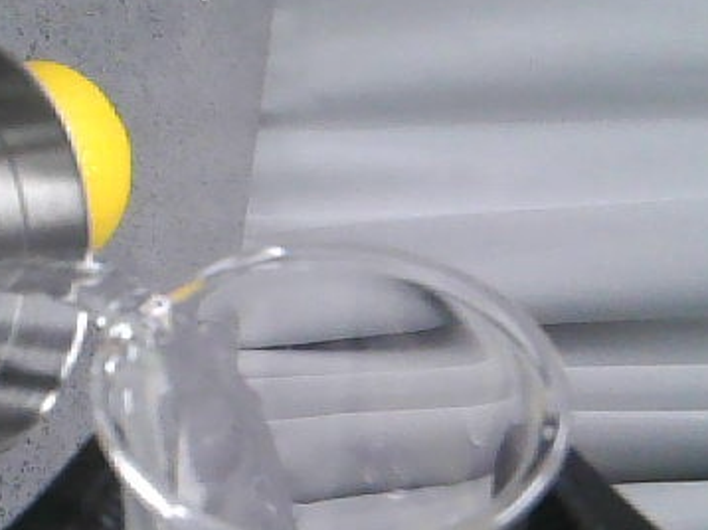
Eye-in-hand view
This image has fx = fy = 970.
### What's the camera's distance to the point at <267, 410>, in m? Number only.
0.121

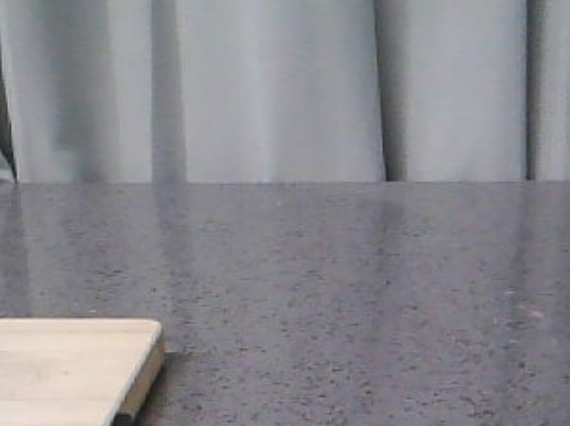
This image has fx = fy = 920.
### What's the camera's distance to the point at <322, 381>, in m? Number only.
0.388

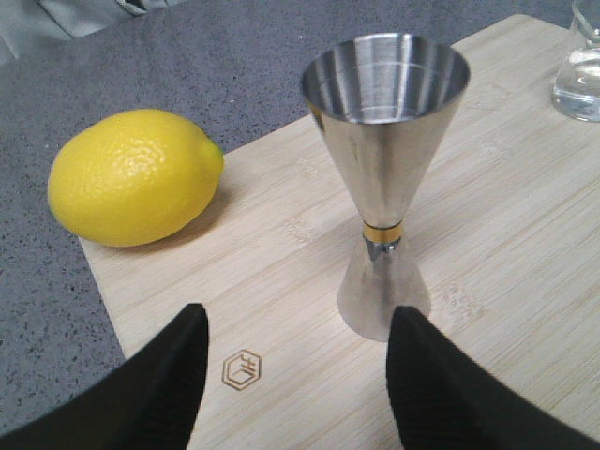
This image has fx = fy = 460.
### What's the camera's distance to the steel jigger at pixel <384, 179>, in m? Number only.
0.137

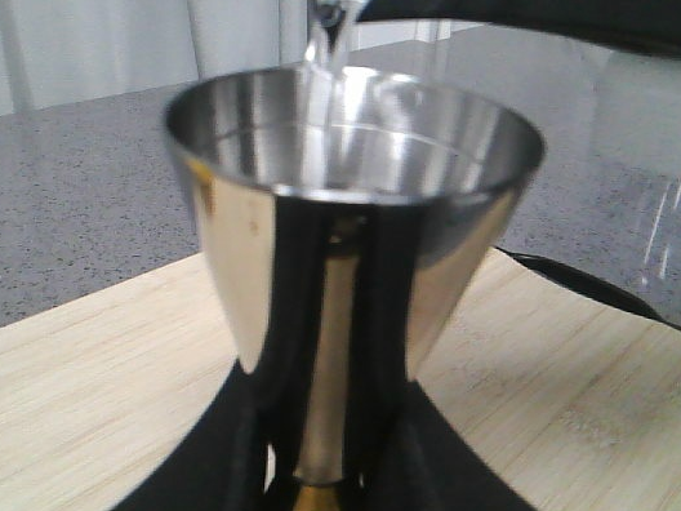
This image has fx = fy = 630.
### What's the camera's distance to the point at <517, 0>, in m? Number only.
0.098

